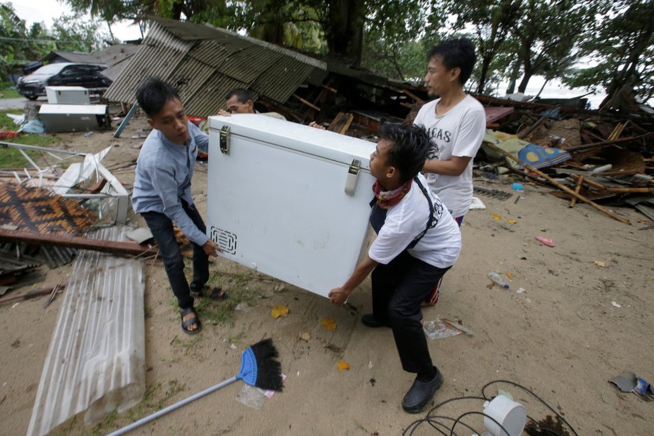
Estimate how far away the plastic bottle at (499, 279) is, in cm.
312.2
